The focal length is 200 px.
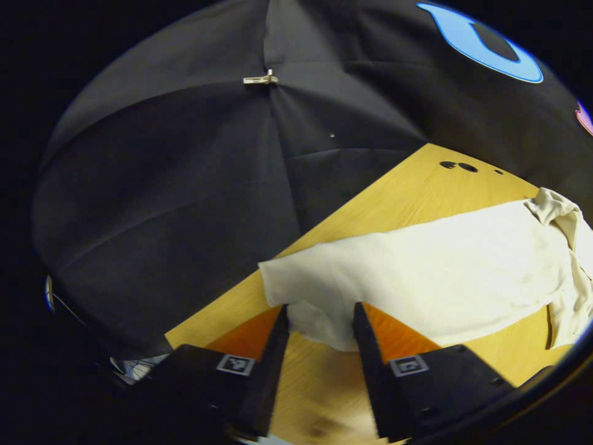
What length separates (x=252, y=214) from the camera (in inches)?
21.39

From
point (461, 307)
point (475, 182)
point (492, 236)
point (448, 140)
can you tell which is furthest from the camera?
point (448, 140)

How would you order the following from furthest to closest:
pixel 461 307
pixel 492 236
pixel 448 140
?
pixel 448 140 > pixel 492 236 > pixel 461 307

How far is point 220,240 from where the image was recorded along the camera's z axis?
51.3 centimetres

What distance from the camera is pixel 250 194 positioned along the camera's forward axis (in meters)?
0.52

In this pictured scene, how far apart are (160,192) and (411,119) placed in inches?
27.31

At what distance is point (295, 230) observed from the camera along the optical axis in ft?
2.14

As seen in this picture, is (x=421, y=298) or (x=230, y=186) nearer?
(x=421, y=298)

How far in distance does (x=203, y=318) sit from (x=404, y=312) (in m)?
0.18

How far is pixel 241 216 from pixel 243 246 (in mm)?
106

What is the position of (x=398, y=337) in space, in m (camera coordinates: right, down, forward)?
(0.053, 0.072, 0.080)

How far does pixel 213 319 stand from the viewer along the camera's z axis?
15.6 centimetres

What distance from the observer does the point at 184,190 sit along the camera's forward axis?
0.41m

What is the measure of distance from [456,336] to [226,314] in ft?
0.67

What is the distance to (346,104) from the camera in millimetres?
450

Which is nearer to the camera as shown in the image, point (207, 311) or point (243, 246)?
point (207, 311)

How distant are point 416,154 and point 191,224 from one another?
59.2 centimetres

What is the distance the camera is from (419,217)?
22.9 cm

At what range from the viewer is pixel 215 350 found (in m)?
0.07

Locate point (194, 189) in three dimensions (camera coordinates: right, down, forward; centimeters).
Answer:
(-24.9, -9.0, 42.8)

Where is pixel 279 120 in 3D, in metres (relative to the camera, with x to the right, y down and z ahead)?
(-0.056, -0.314, 0.476)

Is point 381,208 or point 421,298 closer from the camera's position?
point 421,298

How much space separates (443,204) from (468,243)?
0.10 m
